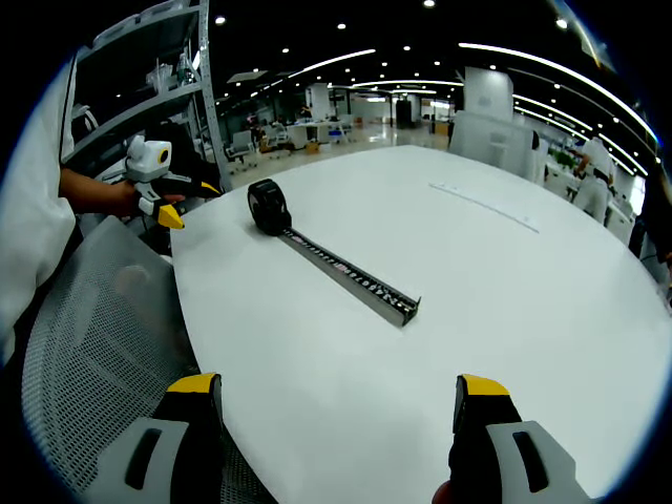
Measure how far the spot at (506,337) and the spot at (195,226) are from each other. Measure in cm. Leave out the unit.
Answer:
57.3
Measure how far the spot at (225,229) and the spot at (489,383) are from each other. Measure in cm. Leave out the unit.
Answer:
43.8
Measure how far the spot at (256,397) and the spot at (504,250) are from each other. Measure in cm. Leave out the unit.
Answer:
36.0
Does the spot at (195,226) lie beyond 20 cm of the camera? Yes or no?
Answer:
yes
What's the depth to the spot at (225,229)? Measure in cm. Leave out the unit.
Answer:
38.1
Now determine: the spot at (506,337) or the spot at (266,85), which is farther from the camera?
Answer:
spot at (266,85)
